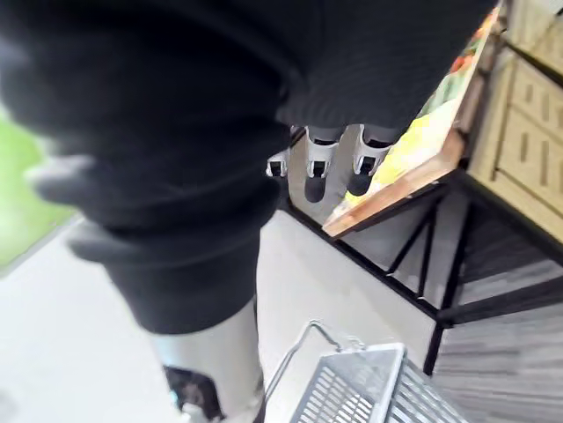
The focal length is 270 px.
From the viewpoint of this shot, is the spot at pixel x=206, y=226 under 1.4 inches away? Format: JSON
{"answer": false}
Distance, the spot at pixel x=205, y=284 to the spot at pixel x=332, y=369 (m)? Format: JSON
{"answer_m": 0.727}
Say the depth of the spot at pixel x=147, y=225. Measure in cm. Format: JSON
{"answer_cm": 6.6}
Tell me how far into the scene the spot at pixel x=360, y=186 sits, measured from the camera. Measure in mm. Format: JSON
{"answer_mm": 222}
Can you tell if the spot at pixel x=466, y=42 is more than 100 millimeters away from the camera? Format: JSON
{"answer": false}
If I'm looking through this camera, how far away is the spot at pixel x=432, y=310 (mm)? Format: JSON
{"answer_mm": 1121}
